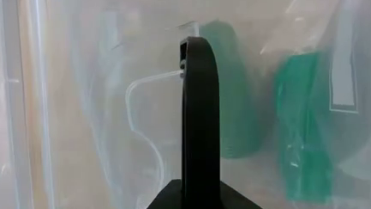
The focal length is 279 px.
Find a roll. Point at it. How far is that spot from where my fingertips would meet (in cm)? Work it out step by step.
Where the fingertips would meet: pixel (192, 191), depth: about 11.0 cm
Roll: pixel (234, 89), depth: about 25.7 cm
Forward = object depth - fingertip depth = 25.7 - 11.0 = 14.7 cm
Right of the fingertips: about 5.3 cm
Down from the fingertips: about -6.9 cm
Total distance = sqrt(forward^2 + right^2 + down^2) = sqrt(14.7^2 + 5.3^2 + (-6.9)^2) = 17.1 cm
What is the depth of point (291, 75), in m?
0.24
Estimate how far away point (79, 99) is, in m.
0.30
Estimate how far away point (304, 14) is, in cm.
23.1
